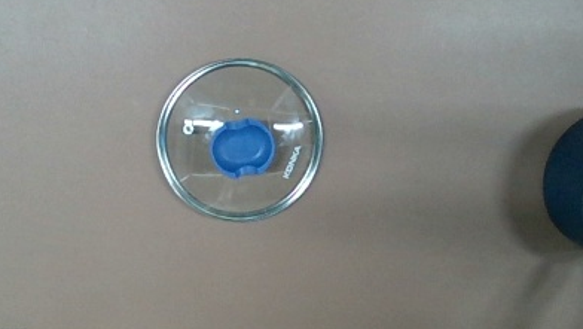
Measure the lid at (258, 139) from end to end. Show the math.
True size: about 17.3 cm
Endpoints: (158, 139), (321, 139)
Size in pixels = 321 - 158 = 163 px
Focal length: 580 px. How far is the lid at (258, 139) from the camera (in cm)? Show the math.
Distance = focal length * true size / size in pixels = 580 * 17.3 / 163 = 61.6 cm
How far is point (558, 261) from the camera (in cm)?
64.2
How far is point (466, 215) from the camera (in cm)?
63.2
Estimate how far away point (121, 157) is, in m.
0.61
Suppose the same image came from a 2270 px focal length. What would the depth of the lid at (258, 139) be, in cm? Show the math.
Distance = focal length * true size / size in pixels = 2270 * 17.3 / 163 = 240.9 cm
